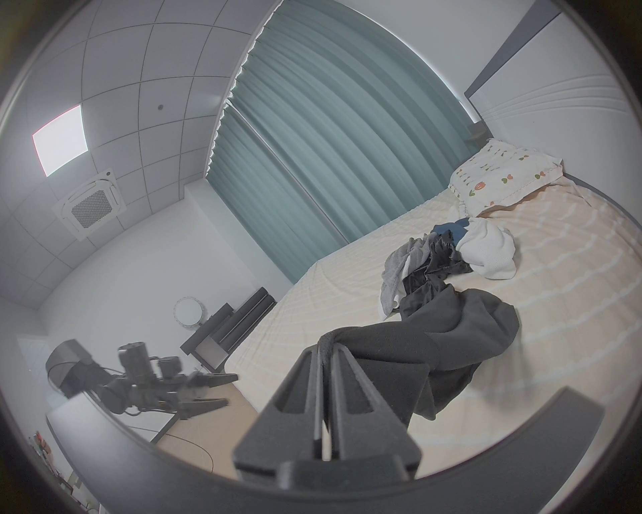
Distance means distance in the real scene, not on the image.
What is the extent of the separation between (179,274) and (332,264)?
270.2 cm

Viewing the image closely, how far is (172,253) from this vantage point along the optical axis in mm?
2484

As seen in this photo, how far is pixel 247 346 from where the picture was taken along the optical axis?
3.714ft

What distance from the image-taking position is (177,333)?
2.150m

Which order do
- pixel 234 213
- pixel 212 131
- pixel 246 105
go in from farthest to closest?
pixel 234 213, pixel 212 131, pixel 246 105

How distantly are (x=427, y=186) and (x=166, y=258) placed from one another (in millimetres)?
3827

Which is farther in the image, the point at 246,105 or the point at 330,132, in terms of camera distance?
the point at 246,105

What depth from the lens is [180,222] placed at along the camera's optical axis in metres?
2.694

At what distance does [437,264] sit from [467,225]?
0.149m

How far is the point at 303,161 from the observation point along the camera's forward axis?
1774 millimetres

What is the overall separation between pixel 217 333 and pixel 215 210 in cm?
214.2

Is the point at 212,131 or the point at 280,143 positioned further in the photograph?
the point at 212,131

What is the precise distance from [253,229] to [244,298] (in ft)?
4.083

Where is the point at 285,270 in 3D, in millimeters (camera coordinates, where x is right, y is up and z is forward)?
(-657, -248, 3203)

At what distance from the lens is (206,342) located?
2324 millimetres

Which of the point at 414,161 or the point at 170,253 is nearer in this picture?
the point at 414,161

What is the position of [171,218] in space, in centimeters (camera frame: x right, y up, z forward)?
(-281.2, 74.2, 261.8)

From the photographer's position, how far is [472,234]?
35.0cm

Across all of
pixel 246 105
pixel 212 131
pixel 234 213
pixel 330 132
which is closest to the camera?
pixel 330 132

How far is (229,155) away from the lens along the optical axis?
2.235 metres

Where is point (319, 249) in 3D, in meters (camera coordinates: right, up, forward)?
(-0.010, 0.114, 2.422)

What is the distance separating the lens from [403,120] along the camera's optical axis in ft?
3.634

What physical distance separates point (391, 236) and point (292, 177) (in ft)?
4.831
